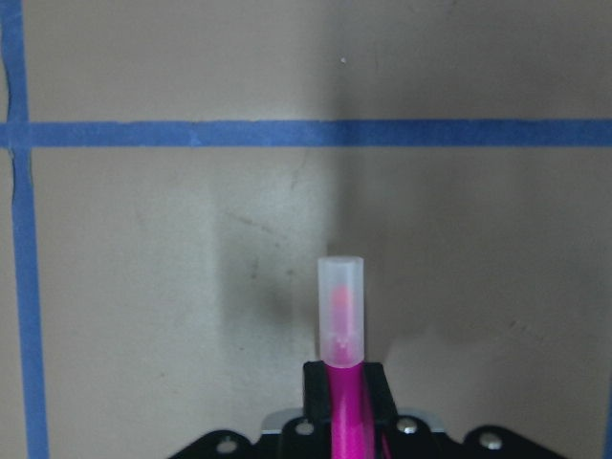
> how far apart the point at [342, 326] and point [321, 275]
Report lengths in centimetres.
1.9 cm
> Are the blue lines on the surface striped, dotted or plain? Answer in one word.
Plain
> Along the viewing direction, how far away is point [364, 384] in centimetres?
14.1 cm
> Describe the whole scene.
The camera looks down at a greyish surface marked with lines of blue tape. A bright pink stick with a translucent, whitish tip points up from the bottom of the view, between black gripper parts with metal screws. Soft shadows fall across the surface.
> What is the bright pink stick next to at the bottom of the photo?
It is next to the black gripper parts with metal screws.
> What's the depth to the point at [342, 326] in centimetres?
15.1 cm
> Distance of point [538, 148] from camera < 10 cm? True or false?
False
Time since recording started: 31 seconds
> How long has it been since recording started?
It has been 31 seconds since recording started.
